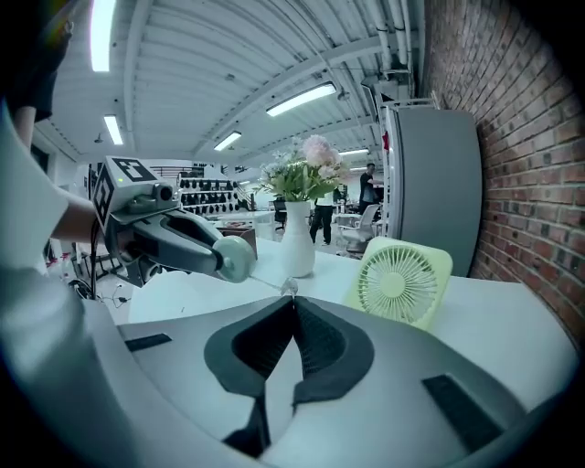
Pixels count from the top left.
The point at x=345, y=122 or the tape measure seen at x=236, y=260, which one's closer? The tape measure seen at x=236, y=260, by the look of it.
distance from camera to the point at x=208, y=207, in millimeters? Around 4083mm.
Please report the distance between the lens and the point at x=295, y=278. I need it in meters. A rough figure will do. Looks like 0.36m.
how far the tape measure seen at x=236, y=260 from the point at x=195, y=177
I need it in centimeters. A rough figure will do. I get 500cm.
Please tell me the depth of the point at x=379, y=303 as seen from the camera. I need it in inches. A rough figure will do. Maybe 7in.
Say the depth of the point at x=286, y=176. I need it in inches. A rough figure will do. Around 12in.
